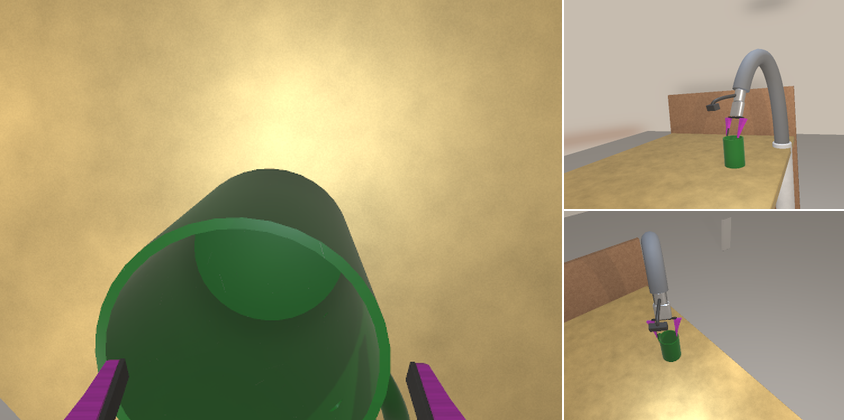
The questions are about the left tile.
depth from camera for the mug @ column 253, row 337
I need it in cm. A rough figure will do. 22 cm
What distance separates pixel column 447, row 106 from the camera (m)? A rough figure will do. 0.21 m
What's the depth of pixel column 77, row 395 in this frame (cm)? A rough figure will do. 26 cm
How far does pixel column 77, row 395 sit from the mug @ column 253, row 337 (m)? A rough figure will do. 0.12 m
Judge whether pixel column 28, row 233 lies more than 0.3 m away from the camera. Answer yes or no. no
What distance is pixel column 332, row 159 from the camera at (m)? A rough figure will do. 0.22 m
